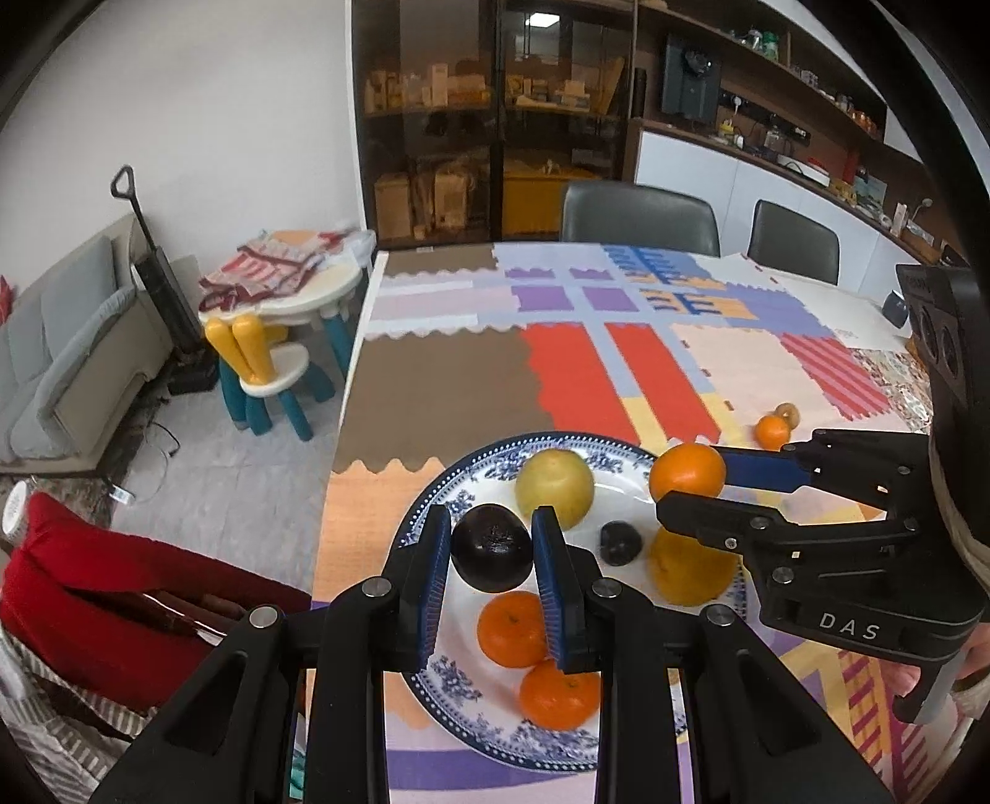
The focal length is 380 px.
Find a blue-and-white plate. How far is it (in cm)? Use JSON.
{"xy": [462, 688], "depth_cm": 15.9}
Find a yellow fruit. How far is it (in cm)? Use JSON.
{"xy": [688, 573], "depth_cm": 17.0}
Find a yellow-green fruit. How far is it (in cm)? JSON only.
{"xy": [558, 478], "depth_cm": 20.9}
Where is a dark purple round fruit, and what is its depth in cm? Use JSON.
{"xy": [489, 540], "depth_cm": 11.6}
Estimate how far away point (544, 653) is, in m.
0.158
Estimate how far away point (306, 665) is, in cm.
6.2
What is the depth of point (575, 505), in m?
0.211
